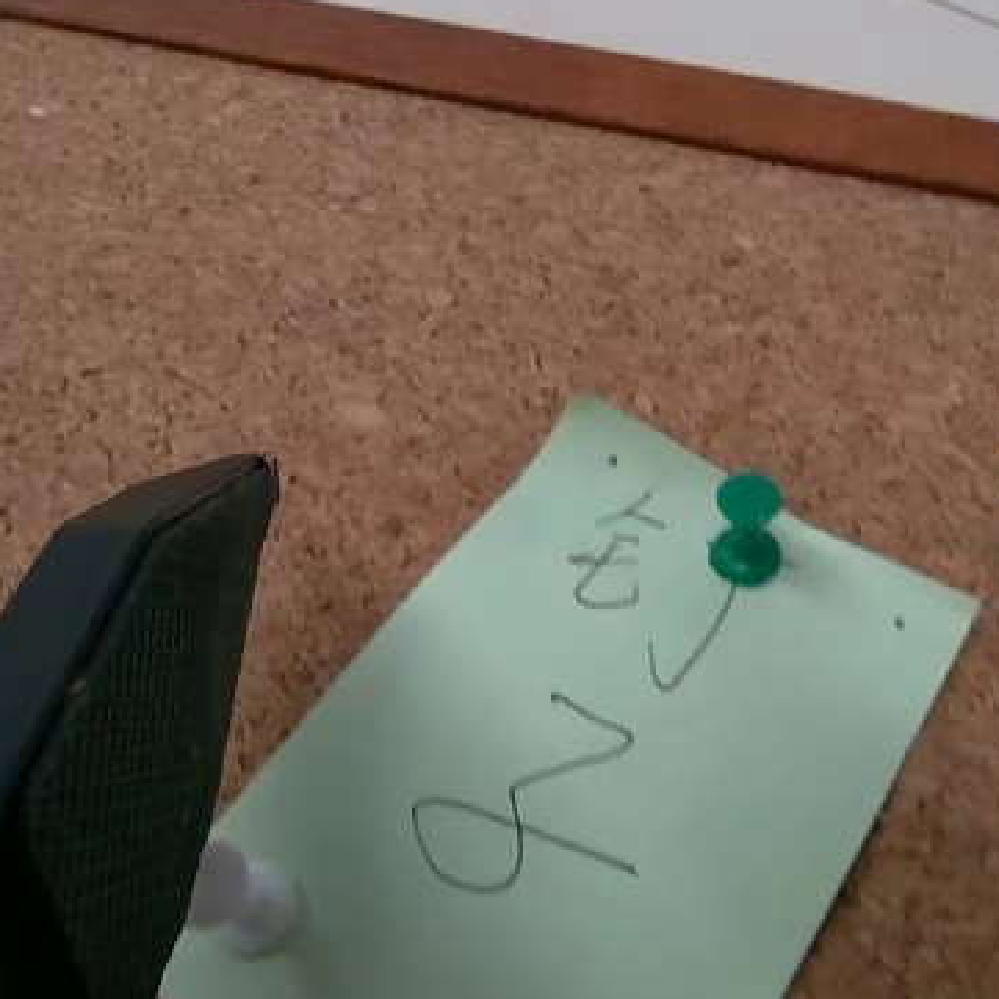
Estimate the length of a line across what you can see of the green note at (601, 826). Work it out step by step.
Actual size ≈ 5.1 cm
Endpoints: (334, 685), (813, 939)
Size in pixels = √((813 − 334)² + (939 − 685)²) = 542 px
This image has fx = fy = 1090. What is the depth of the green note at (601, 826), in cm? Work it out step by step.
Depth = focal length × actual size / size in pixels = 1090 × 5.1 / 542 = 10.3 cm
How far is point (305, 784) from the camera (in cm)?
10.5
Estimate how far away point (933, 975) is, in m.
0.094
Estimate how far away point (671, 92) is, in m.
0.173
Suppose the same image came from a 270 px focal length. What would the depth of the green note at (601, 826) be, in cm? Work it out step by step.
Depth = focal length × actual size / size in pixels = 270 × 5.1 / 542 = 2.5 cm
